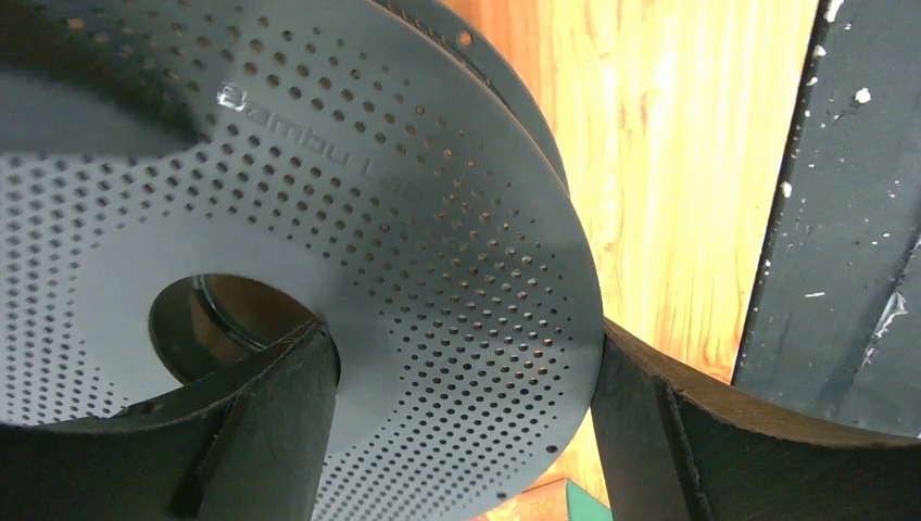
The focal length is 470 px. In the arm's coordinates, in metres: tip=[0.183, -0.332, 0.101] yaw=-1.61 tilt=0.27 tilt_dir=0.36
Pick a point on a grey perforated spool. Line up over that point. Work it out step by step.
Grey perforated spool: at (366, 190)
Where the gripper would land: (464, 319)
Error right in the picture ≈ -0.020 m
Error up in the picture ≈ 0.055 m
Picture right, in the arm's axes = (cos(yaw), sin(yaw)) = (cos(-1.61), sin(-1.61)) = (-0.039, -0.999)
Picture up, in the arm's axes = (-sin(yaw), cos(yaw)) = (0.999, -0.039)
Move = error right · picture right + error up · picture up = -0.020 · (-0.039, -0.999) + 0.055 · (0.999, -0.039) = (0.056, 0.018) m
New position = tip + move = (0.183, -0.332) + (0.056, 0.018) = (0.239, -0.314) m
Length of the move = √(0.056² + 0.018²) = 0.059 m
Lined up already (within 0.02 m)? 0.059 ≥ 0.02, so no
